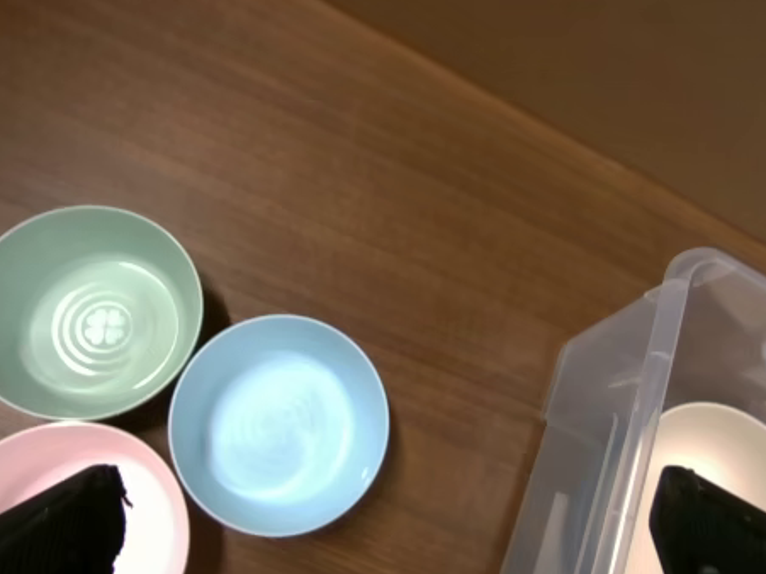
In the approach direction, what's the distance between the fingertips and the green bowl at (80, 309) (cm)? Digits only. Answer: 22.9
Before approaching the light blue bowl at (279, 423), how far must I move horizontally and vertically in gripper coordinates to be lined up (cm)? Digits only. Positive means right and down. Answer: -7.1, 15.1
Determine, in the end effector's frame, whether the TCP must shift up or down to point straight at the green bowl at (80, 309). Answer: down
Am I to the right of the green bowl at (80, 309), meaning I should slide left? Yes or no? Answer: yes
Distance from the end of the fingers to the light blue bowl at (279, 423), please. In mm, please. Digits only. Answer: 265
